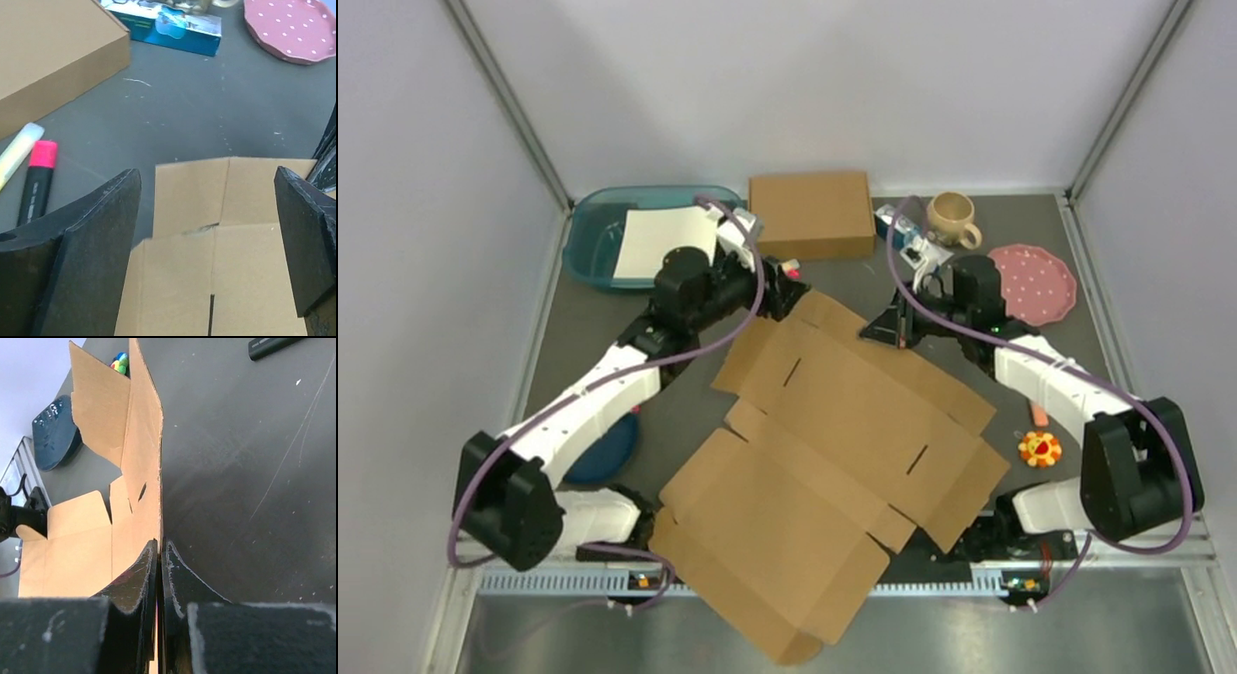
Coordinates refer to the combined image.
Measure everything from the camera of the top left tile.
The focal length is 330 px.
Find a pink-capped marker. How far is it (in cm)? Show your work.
Position in the image: (35, 185)
Edge pixels: (25, 181), (50, 186)
Size in the image = √((50 − 25)² + (186 − 181)²) = 25 px
True size ≈ 2.7 cm
Distance = focal length × true size / size in the image = 330 × 2.7 / 25 = 35.6 cm
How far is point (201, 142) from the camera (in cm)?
45.3
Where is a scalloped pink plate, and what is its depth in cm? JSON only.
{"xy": [292, 12], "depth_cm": 63.2}
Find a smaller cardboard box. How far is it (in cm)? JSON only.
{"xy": [15, 42], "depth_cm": 38.9}
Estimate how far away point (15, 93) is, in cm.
36.0
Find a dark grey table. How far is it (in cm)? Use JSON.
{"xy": [184, 100], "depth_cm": 48.2}
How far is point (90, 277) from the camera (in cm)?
9.0
